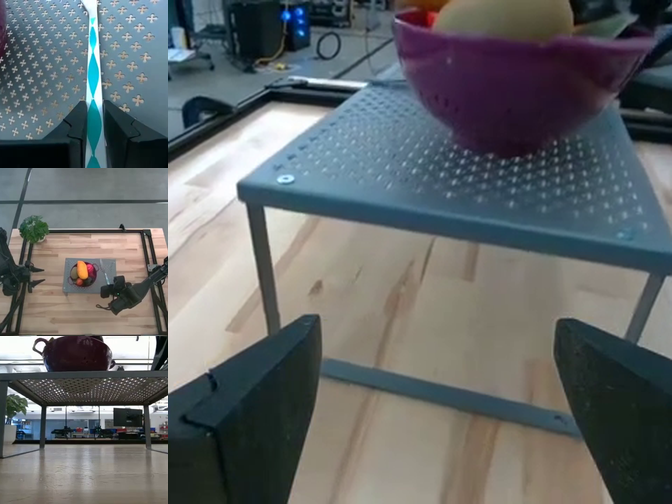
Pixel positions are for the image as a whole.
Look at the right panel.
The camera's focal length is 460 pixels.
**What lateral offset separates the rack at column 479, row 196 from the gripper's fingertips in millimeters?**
Right: 33mm.

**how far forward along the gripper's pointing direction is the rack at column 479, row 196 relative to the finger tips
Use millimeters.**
146mm.

